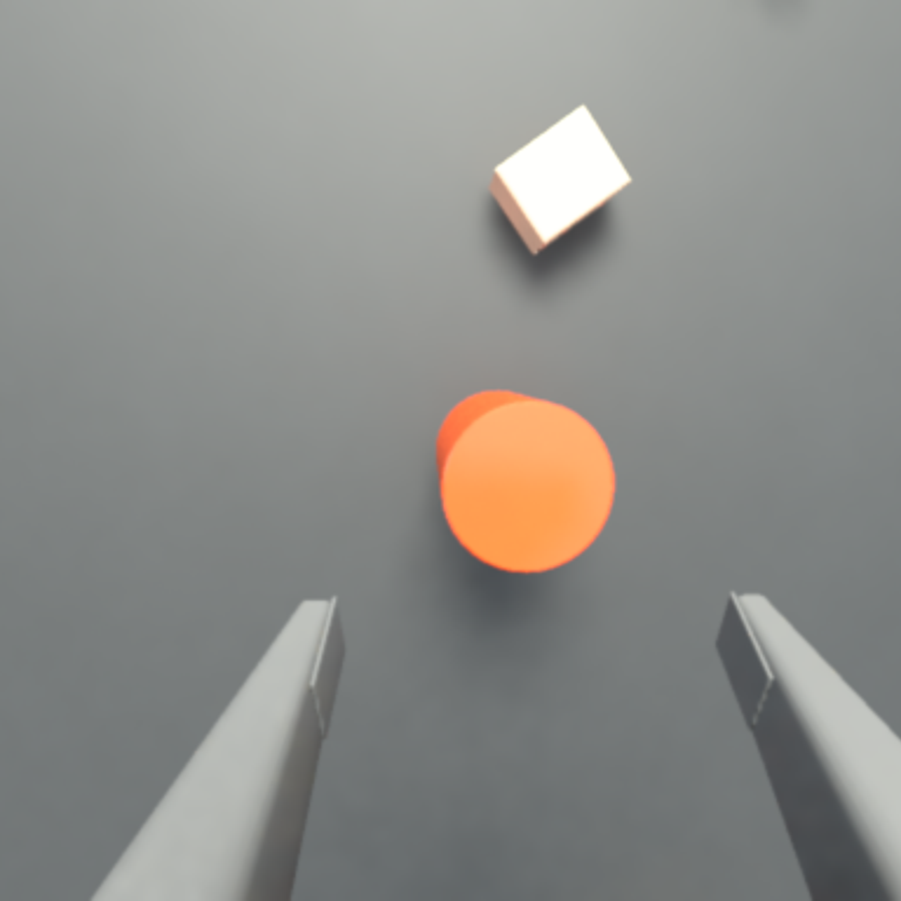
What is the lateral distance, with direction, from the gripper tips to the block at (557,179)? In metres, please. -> right by 0.019m
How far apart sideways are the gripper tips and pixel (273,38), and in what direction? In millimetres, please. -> left by 84mm
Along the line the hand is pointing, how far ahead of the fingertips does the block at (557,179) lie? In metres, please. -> 0.159m
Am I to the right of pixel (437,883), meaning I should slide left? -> yes
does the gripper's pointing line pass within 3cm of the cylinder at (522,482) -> yes
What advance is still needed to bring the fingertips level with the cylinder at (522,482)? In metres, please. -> 0.064m
